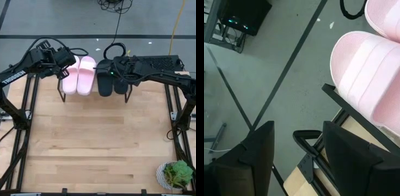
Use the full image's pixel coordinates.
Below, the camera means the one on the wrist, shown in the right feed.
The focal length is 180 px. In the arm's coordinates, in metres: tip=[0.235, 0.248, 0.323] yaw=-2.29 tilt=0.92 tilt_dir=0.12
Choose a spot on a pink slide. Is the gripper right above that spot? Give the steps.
Pink slide: pixel (391, 89)
Spot straight below the gripper: (381, 133)
Offset right in the picture ≈ 0.024 m
Offset up in the picture ≈ 0.047 m
Picture right, in the arm's axes = (cos(yaw), sin(yaw)) = (cos(-2.29), sin(-2.29)) = (-0.659, -0.752)
Picture up, in the arm's axes = (-sin(yaw), cos(yaw)) = (0.752, -0.659)
Move = offset right * picture right + offset up * picture up = 0.024 * (-0.659, -0.752) + 0.047 * (0.752, -0.659) = (0.020, -0.049) m
Target = tip + move = (0.235, 0.248) + (0.020, -0.049) = (0.255, 0.199) m
Length of the move = sqrt(0.020^2 + (-0.049)^2) = 0.053 m
Lined up (within 0.02 m)? 0.053 >= 0.02, so no
